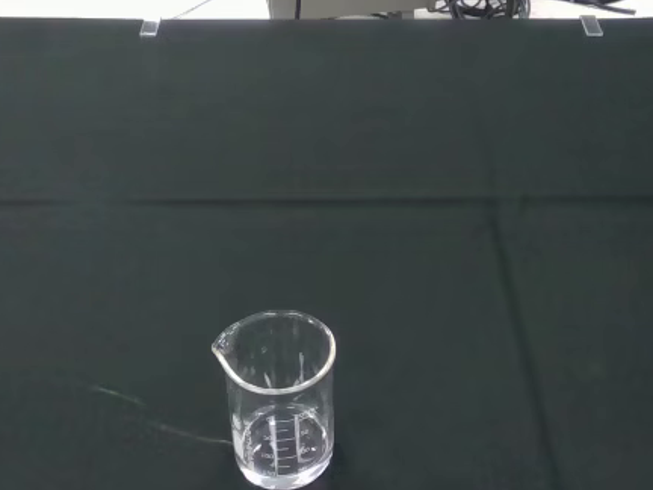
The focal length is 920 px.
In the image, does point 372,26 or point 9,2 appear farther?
point 9,2

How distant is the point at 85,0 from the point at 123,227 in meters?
1.931

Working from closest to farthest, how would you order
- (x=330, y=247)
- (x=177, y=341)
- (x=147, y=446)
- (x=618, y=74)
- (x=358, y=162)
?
1. (x=147, y=446)
2. (x=177, y=341)
3. (x=330, y=247)
4. (x=358, y=162)
5. (x=618, y=74)

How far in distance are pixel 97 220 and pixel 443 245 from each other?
0.949ft

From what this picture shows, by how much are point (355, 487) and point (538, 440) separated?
12.6cm

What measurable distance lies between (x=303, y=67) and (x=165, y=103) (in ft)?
0.497

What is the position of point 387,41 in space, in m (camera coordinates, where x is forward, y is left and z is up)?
(1.014, -0.067, 0.224)

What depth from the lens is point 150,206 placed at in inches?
31.34

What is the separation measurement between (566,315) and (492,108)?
11.43 inches

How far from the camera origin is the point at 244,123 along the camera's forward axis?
2.930 feet

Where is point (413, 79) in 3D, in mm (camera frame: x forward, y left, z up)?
(953, -90, 172)

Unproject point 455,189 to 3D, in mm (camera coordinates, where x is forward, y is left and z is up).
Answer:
(812, -114, 49)

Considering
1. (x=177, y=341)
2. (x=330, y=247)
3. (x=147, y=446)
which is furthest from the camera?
(x=330, y=247)

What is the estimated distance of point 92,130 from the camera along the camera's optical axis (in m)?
0.883

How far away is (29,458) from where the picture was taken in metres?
0.603

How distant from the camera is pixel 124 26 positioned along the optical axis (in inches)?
40.81

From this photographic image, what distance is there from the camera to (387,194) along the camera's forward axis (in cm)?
80.9

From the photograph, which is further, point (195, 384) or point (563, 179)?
point (563, 179)

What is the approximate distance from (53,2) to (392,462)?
2222mm

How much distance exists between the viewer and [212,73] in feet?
3.161

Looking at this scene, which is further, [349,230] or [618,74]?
[618,74]

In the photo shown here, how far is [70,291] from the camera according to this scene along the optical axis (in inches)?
28.28

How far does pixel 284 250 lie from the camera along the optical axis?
0.753 metres
